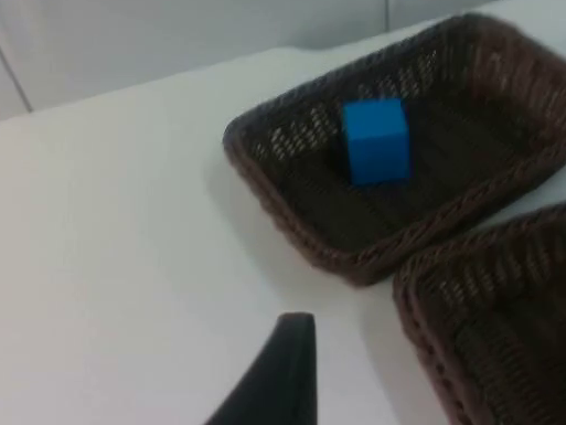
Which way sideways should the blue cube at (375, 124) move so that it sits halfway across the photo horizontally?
left
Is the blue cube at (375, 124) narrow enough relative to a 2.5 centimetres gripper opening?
No
